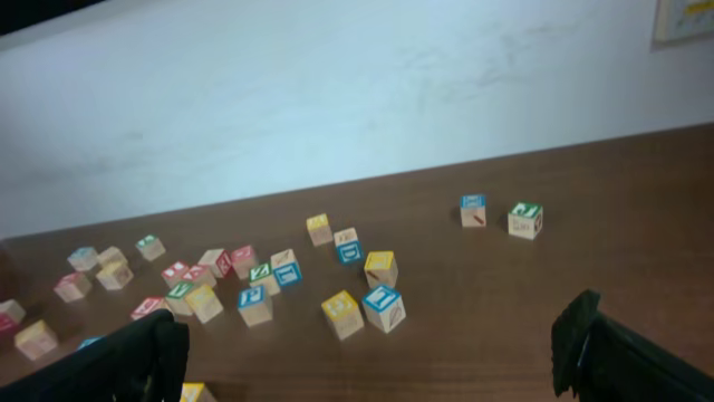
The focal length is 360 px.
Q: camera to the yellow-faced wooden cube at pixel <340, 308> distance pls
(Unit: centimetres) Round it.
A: Somewhere near 37 centimetres.
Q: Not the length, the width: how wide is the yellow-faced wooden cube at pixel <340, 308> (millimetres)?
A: Around 33 millimetres across.
